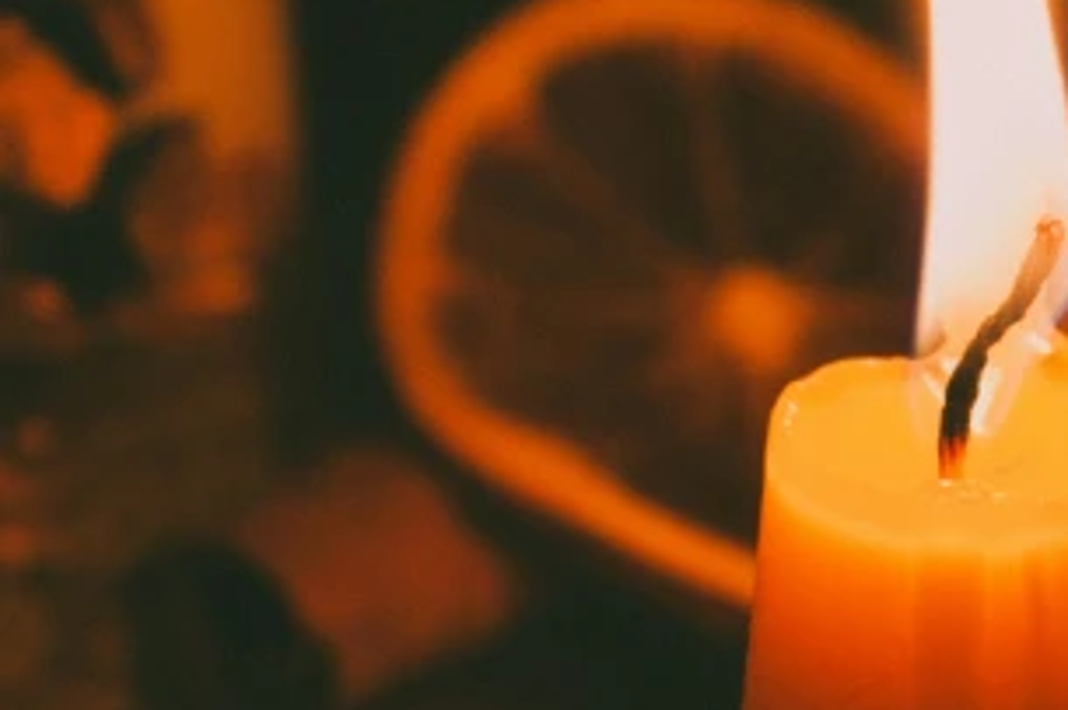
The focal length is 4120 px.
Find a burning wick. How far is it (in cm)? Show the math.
Position in the image: (989, 341)
Edge pixels: (943, 473), (1055, 222)
Span in the image = √((1055 − 943)² + (473 − 222)²) = 275 px
Physical span ≈ 1.2 cm
Depth = focal length × physical span ÷ span in the image = 4120 × 1.2 ÷ 275 = 18.0 cm
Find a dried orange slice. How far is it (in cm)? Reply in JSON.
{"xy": [649, 250], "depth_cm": 32.6}
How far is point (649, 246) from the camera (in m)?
0.326
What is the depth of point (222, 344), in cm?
29.6
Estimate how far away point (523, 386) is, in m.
0.311
